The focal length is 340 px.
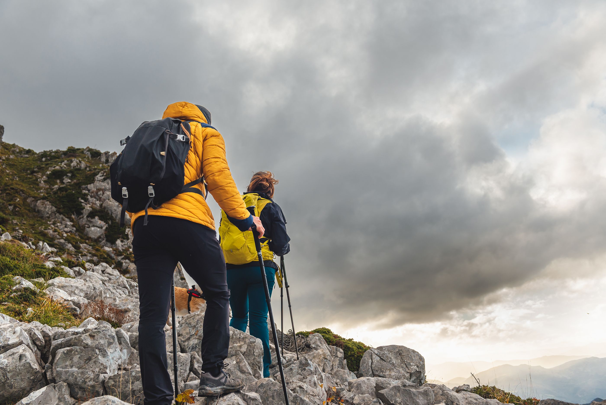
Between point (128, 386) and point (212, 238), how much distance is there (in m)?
2.48

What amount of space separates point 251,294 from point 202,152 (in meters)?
2.78

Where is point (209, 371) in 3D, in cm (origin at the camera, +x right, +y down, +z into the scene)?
(-95, 172, 342)

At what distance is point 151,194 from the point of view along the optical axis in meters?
2.97

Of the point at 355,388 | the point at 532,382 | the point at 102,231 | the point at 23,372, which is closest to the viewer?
the point at 23,372

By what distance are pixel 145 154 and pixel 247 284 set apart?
3.00 meters

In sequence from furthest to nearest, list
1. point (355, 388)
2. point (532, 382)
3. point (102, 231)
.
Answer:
point (102, 231) → point (532, 382) → point (355, 388)

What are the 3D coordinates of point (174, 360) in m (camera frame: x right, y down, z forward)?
(-1.47, 1.81, 3.84)

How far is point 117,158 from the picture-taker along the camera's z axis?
10.6 feet

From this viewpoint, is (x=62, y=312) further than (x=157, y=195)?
Yes

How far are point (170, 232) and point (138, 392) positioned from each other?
8.32 ft

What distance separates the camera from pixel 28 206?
105 feet

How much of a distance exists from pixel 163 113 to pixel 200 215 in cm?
144

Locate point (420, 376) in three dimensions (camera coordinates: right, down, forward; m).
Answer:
(4.13, 6.11, 11.78)

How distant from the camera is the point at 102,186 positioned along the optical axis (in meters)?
37.7

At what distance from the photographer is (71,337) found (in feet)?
14.8

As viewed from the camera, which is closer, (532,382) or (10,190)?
(532,382)

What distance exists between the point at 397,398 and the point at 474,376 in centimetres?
702

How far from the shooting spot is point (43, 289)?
9742 millimetres

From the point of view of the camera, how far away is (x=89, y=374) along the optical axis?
4066 millimetres

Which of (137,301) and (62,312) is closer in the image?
(62,312)

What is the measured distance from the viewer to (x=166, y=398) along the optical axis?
297 cm

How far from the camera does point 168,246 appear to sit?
312cm
